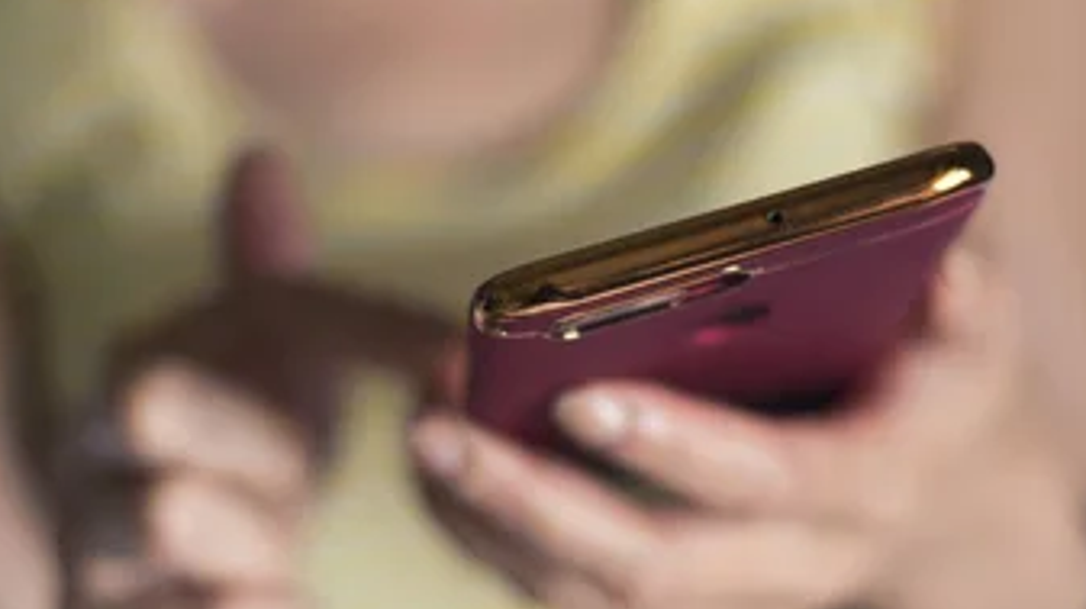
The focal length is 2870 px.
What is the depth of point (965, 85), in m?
0.534
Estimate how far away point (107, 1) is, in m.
0.556
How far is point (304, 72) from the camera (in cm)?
55.8
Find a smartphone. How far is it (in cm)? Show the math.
Pixel: (729, 294)
Edges: (472, 378), (981, 198)
Size in pixels = sqrt((981 - 472)^2 + (378 - 198)^2) = 540 px
Physical size ≈ 7.2 cm
Depth = focal length * physical size / size in pixels = 2870 * 7.2 / 540 = 38.3 cm
